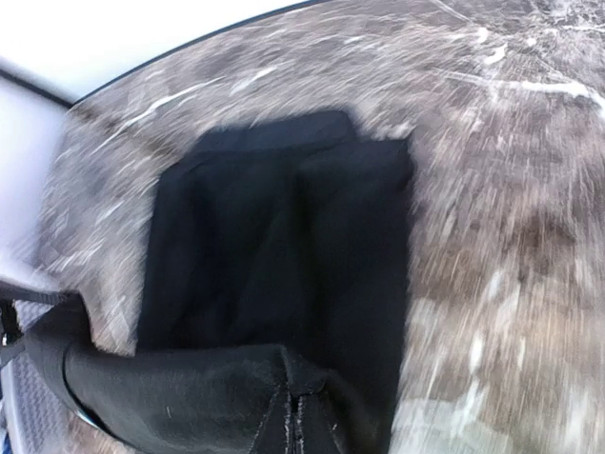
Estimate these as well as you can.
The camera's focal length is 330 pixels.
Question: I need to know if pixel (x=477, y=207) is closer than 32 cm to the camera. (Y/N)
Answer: Y

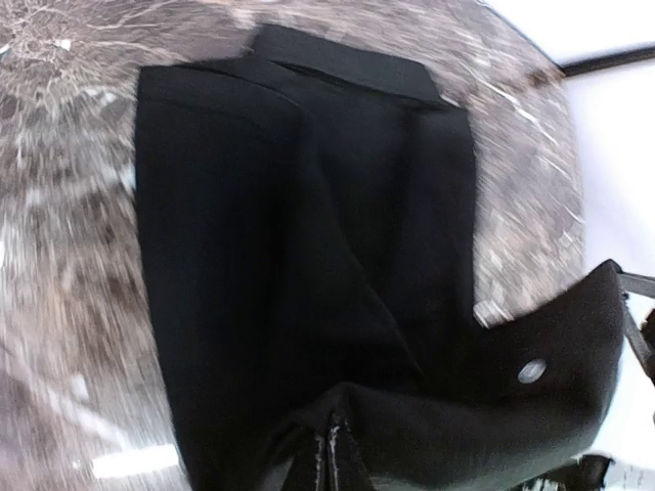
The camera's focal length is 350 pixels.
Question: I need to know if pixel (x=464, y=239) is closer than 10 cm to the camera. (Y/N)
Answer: N

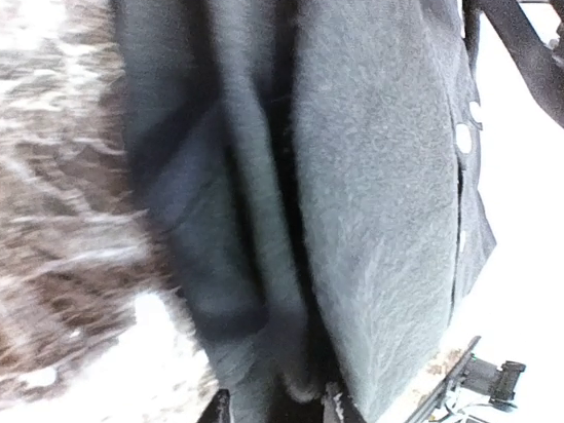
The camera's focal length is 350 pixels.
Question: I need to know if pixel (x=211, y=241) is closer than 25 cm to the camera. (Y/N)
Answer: Y

